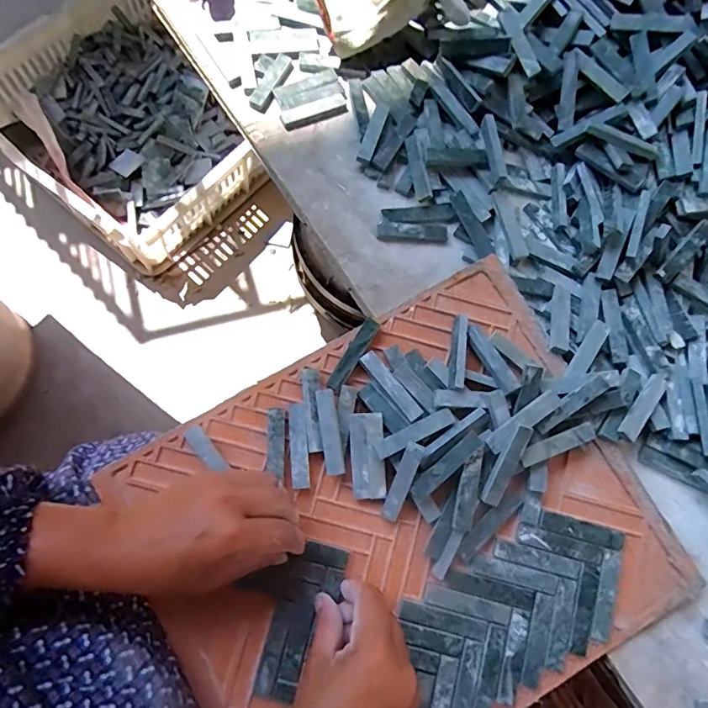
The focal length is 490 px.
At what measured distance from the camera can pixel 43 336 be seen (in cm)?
82.4

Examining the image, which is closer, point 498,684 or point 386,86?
point 498,684

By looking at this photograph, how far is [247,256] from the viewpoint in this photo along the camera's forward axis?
2.955 feet

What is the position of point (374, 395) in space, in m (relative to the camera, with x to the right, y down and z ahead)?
(0.016, 0.032, 0.384)

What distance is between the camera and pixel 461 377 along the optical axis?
1.224 feet

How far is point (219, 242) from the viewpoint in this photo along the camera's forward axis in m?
0.891

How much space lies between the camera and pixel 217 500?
30.9 centimetres

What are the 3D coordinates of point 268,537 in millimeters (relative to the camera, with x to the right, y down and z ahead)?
(-53, 115, 308)

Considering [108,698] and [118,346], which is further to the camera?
[118,346]

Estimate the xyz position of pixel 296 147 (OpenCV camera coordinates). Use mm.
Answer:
(-50, -181, 432)

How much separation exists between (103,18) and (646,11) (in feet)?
2.518

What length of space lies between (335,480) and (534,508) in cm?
15.2

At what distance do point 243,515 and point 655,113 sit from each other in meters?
0.457

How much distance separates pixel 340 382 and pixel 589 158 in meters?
0.289

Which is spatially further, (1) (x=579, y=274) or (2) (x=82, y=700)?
(1) (x=579, y=274)

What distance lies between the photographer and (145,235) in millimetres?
752

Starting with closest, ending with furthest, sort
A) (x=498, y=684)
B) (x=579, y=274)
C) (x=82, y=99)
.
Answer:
(x=498, y=684)
(x=579, y=274)
(x=82, y=99)

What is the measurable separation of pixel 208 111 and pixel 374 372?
68.8cm

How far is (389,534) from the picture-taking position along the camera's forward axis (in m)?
0.375

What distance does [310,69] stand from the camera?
0.450 m

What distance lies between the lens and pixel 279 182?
0.424m

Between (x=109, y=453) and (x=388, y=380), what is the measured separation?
240 millimetres

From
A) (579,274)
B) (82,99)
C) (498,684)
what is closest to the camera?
(498,684)
